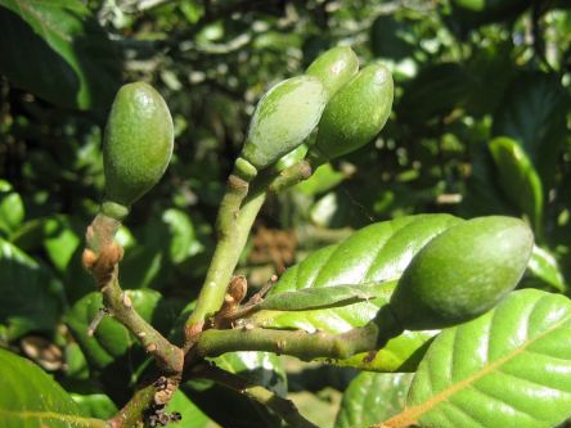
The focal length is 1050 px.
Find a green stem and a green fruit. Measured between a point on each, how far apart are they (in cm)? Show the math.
Green stem: pixel (290, 342), depth: about 19.1 cm
Green fruit: pixel (462, 273), depth: about 17.6 cm
Difference across the image: about 3.2 cm
Depth difference = 19.1 - 17.6 = 1.5 cm
Distance = sqrt(difference across the image^2 + depth difference^2) = sqrt(3.2^2 + 1.5^2) = 3.5 cm
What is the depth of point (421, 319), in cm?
18.1
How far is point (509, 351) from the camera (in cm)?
22.9
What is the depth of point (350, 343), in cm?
18.7
